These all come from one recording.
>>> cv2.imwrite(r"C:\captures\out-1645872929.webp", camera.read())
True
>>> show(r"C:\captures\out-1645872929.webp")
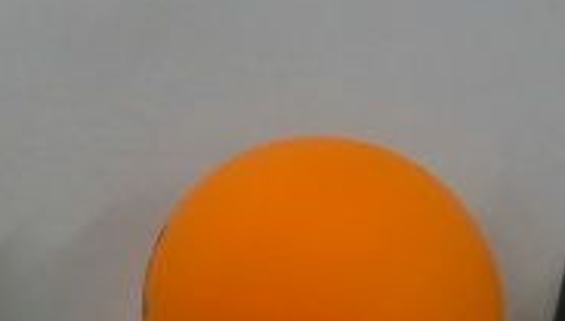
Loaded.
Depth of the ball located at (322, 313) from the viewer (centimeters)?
Its depth is about 6.4cm.
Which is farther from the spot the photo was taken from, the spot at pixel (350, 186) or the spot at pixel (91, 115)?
The spot at pixel (91, 115) is further away.
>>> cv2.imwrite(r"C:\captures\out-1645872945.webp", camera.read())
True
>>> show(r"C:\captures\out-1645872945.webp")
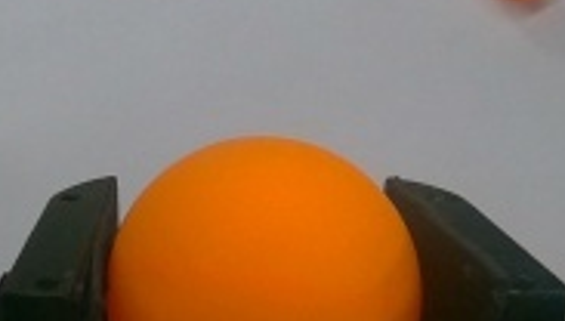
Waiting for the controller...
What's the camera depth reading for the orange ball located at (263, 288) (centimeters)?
7.8cm.
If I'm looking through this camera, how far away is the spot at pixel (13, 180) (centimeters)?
About 27.2cm from the camera.
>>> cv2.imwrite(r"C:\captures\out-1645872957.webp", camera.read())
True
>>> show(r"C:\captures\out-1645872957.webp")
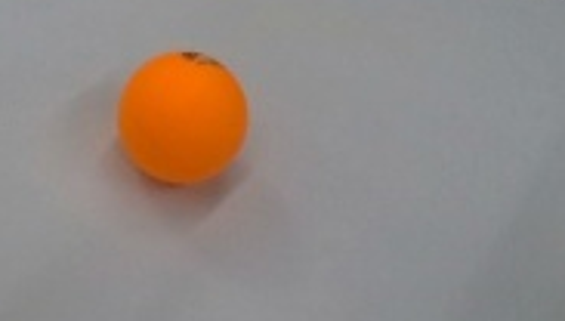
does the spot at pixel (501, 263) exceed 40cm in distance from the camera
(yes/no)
no
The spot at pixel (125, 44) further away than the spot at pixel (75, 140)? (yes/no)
yes
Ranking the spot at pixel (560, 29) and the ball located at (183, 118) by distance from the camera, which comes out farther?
I'd go with the spot at pixel (560, 29).
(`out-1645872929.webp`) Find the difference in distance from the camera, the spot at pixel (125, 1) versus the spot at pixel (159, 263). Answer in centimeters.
Close to 5.4cm.
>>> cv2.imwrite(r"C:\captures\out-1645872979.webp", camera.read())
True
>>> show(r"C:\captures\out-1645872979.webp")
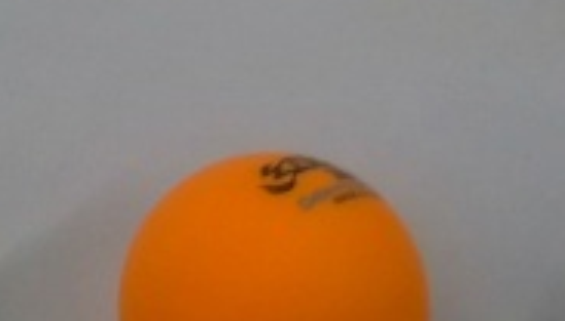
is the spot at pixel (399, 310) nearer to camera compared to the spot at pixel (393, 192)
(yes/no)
yes
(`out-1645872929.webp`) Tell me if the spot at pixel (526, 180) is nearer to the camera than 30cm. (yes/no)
yes
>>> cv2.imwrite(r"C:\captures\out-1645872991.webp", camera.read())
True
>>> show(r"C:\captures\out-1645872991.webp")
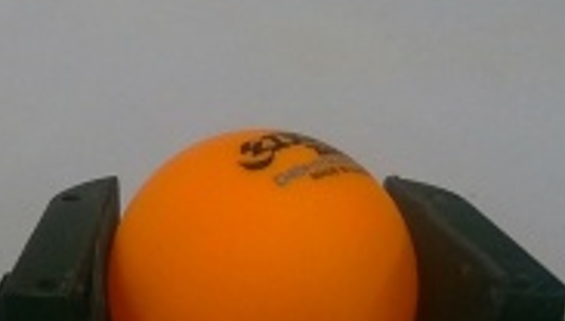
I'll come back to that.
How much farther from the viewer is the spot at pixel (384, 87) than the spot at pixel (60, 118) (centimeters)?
Looks like 3.2cm.
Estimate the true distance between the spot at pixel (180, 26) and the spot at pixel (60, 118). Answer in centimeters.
Looks like 4.8cm.
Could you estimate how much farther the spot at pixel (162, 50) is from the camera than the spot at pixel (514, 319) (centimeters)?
Around 11.4cm deeper.
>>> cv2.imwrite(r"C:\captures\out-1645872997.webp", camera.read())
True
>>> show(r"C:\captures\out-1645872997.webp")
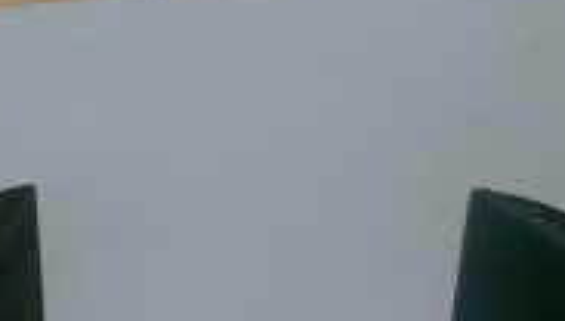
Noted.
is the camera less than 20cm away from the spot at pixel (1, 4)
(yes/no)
no
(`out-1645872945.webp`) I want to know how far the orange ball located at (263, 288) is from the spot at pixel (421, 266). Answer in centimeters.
About 2.7cm.
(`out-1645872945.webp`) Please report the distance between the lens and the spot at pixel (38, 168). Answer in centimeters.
Depth: 27.7cm.
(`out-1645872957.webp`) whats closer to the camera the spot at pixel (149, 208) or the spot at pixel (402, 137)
The closer one is the spot at pixel (149, 208).
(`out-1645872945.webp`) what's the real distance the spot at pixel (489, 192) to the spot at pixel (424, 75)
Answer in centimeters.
I get 7.0cm.
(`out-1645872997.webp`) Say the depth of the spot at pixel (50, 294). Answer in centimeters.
Estimated at 24.2cm.
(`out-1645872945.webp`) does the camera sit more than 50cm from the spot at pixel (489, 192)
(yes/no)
no
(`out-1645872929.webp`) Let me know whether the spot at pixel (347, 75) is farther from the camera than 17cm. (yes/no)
no
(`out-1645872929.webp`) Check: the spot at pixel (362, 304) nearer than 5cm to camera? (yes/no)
no
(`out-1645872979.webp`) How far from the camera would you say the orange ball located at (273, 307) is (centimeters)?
Roughly 7.3cm.
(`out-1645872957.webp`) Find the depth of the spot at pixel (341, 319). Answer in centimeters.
The spot at pixel (341, 319) sits about 20.8cm away.
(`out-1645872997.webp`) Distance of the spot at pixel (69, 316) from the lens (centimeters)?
Around 24.1cm.
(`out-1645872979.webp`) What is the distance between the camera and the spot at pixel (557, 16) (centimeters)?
Approximately 15.8cm.
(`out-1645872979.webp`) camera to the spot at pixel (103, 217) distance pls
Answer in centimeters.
It's about 11.0cm away.
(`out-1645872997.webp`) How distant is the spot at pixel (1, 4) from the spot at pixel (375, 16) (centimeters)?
It comes to 22.9cm.
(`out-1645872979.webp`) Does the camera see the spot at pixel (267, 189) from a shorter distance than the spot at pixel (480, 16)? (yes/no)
yes
